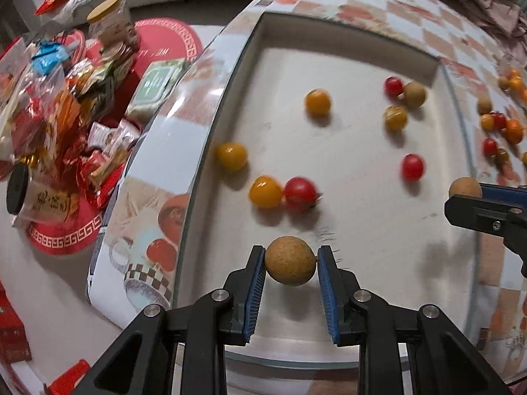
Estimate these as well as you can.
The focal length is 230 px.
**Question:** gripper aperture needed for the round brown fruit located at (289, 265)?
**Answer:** 2.6 cm

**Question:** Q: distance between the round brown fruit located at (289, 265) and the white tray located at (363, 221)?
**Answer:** 7.8 cm

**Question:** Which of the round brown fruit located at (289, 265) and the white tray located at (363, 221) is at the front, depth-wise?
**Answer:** the round brown fruit

